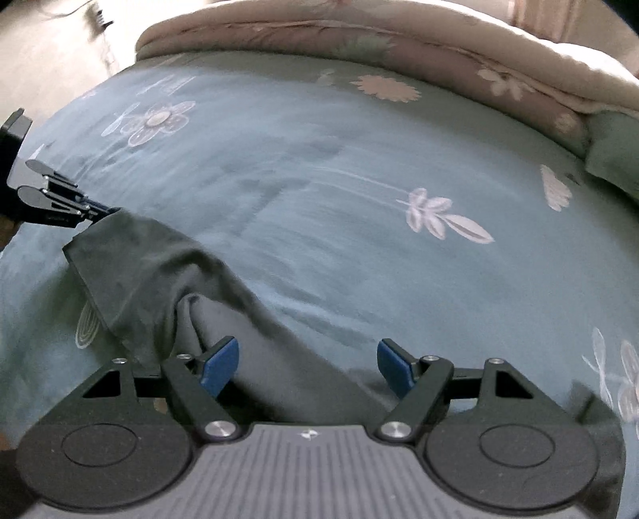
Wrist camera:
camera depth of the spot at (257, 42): 0.67 m
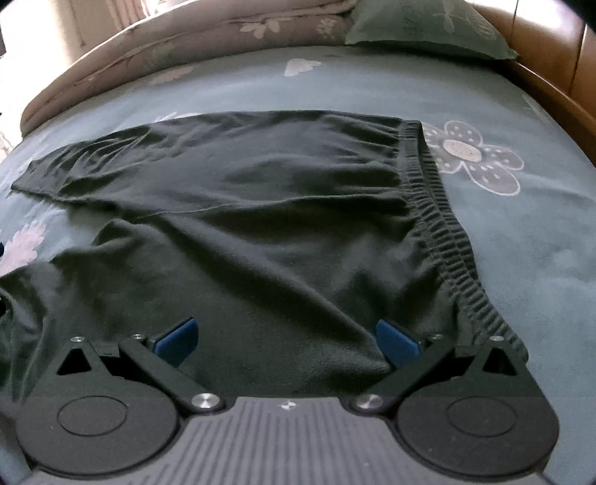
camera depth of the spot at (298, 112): 0.30 m
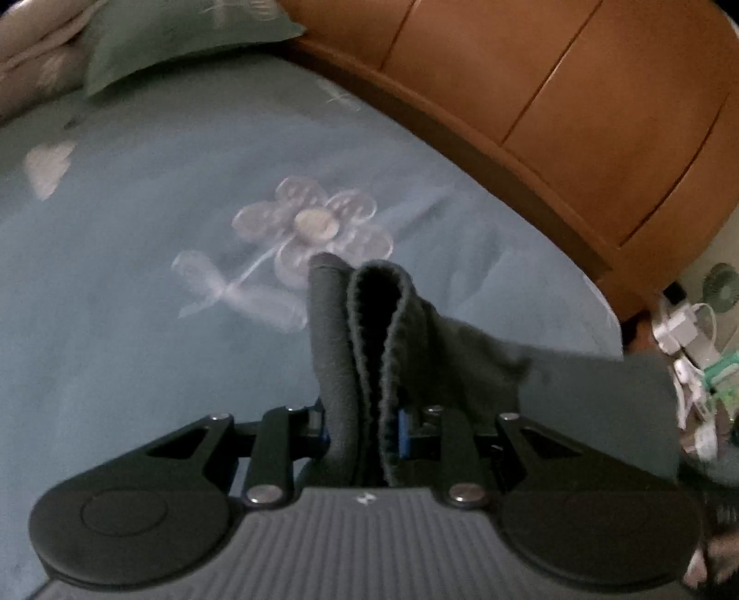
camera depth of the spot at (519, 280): 0.41 m
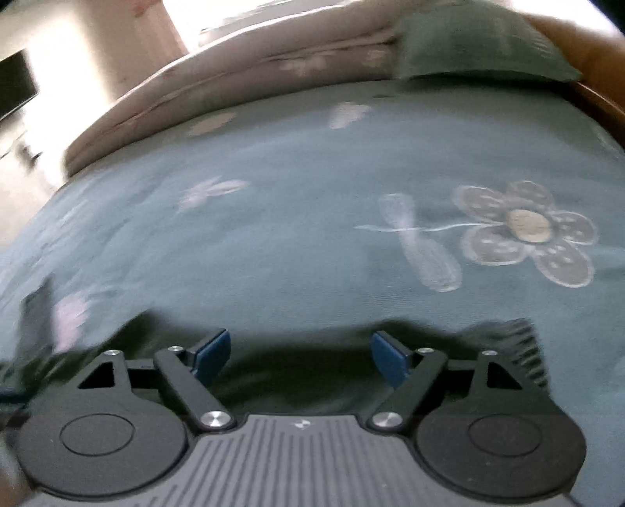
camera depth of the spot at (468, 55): 0.39 m
